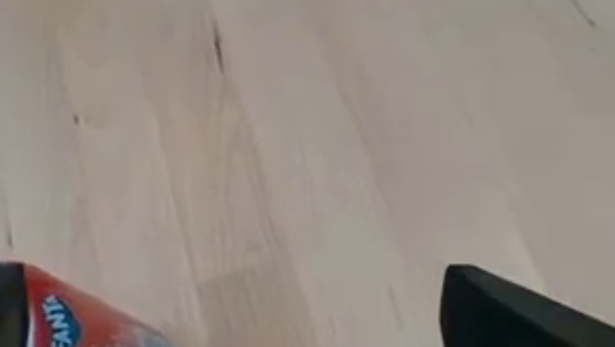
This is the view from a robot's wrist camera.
How far away from the viewer does the spot at (554,54) sit?
a: 13.3 inches
b: 6.8 inches
a: 13.3 inches

What is the distance between the spot at (239,175) and the spot at (379,152), measured point to point?
a: 2.7 inches
b: 3.9 inches
a: 2.7 inches

Does the gap between the lens and the spot at (254,216) exceed 20 inches?
a: No
b: Yes
a: No

How far off is the spot at (573,77) from the spot at (254,216)?
a: 6.1 inches
b: 8.8 inches
a: 6.1 inches

What's the depth to the spot at (379,152)?
a: 3.9 inches
b: 7.1 inches
c: 13.2 inches
c: 13.2 inches

